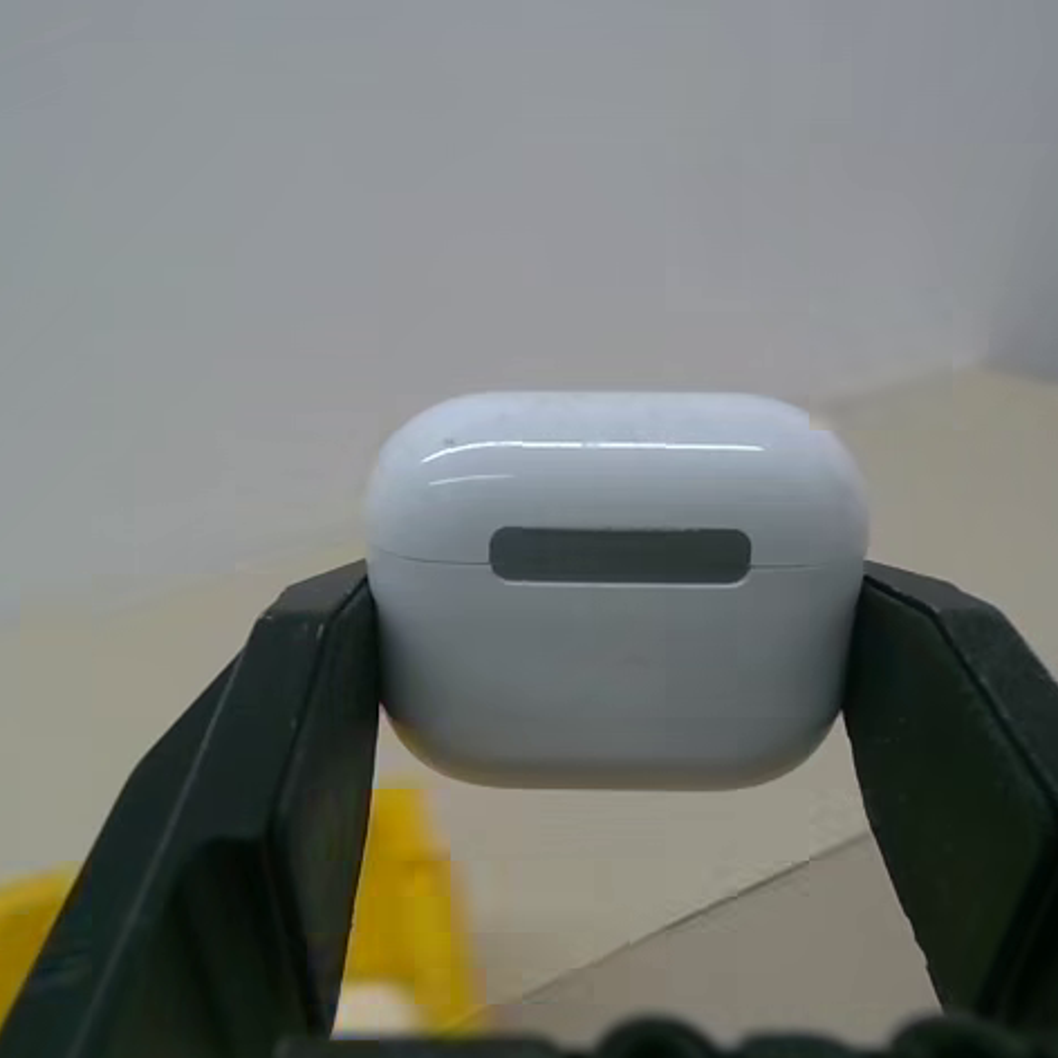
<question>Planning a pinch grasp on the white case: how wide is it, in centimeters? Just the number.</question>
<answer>4.8</answer>
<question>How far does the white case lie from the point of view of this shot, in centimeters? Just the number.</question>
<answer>8.5</answer>
